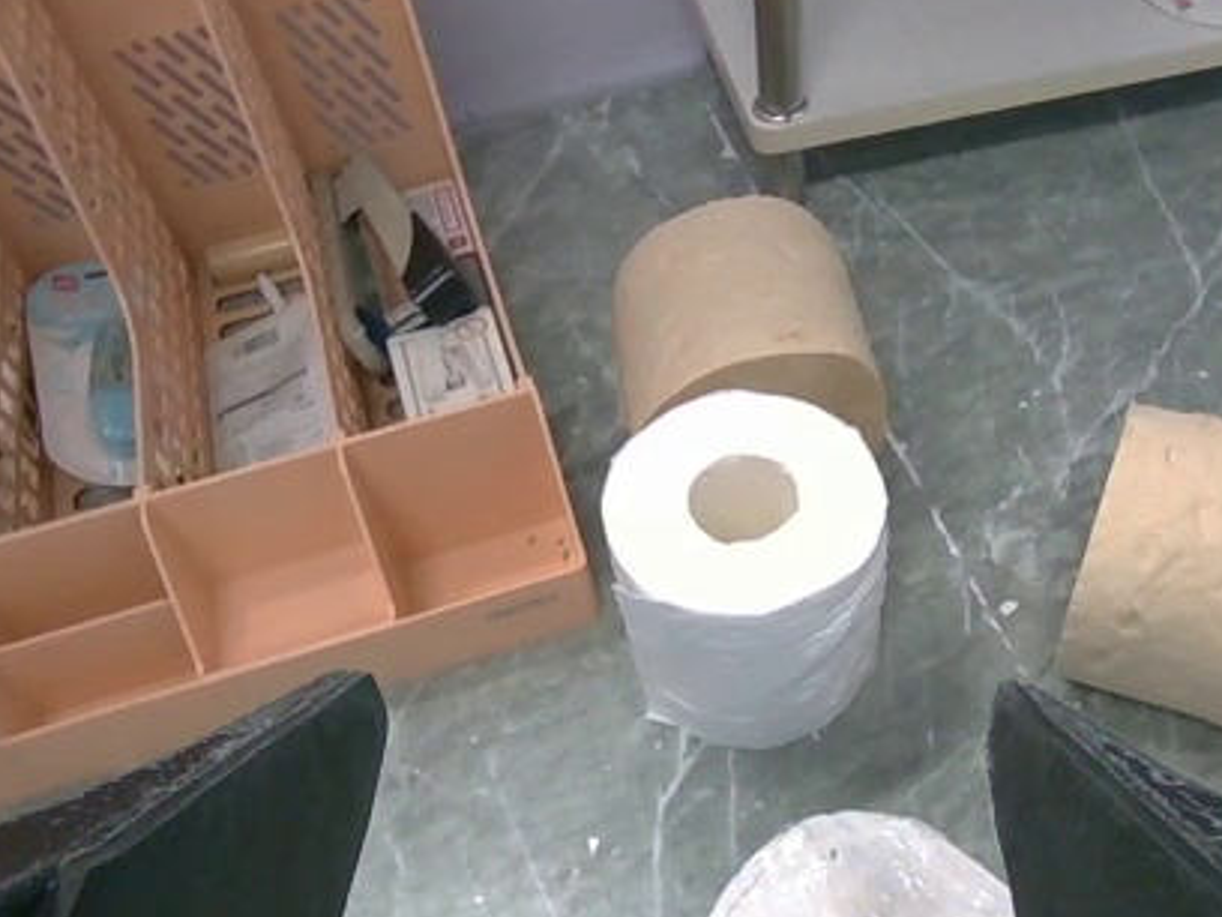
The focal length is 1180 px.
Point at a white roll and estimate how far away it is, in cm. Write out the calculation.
Position in the image: (747, 504)
Endpoints: (744, 394), (744, 747)
Size in the image = 747 - 394 = 353 px
Physical size ~ 14.2 cm
Depth = focal length * physical size / size in the image = 1180 * 14.2 / 353 = 47.5 cm
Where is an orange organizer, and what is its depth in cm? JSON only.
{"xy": [61, 49], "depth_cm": 54.7}
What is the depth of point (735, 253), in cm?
50.8
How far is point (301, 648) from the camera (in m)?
0.48
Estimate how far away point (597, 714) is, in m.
0.50
